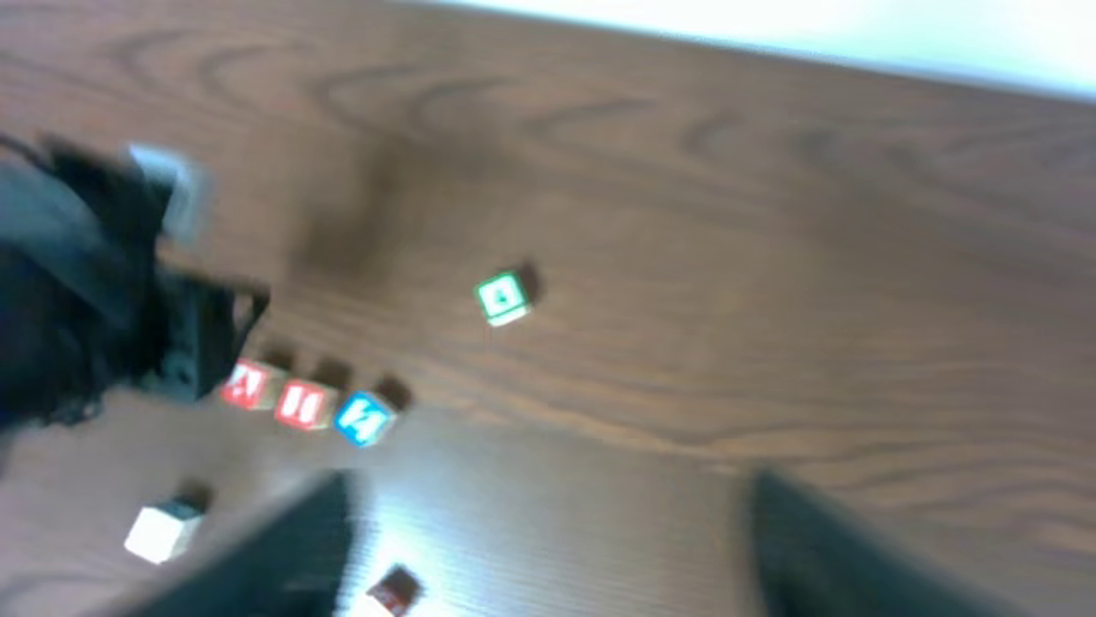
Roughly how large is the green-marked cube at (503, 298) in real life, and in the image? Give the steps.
True size ~ 3.3 cm
Endpoints: (484, 306), (525, 290)
Size in the image = sqrt((525 - 484)**2 + (306 - 290)**2) = 44 px
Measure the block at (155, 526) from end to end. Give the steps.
True size ~ 4.1 cm
Endpoints: (137, 517), (189, 543)
Size in the image = sqrt((189 - 137)**2 + (543 - 517)**2) = 58 px
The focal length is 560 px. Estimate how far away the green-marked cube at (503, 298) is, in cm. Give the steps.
Depth = focal length * true size / size in the image = 560 * 3.3 / 44 = 42.0 cm
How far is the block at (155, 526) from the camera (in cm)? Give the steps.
Depth = focal length * true size / size in the image = 560 * 4.1 / 58 = 39.6 cm
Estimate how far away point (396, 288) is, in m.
0.455
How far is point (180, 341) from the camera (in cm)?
28.7
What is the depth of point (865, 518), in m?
0.399
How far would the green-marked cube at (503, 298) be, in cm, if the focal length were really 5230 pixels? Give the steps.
Depth = focal length * true size / size in the image = 5230 * 3.3 / 44 = 392.2 cm
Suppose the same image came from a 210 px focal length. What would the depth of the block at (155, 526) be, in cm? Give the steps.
Depth = focal length * true size / size in the image = 210 * 4.1 / 58 = 14.8 cm
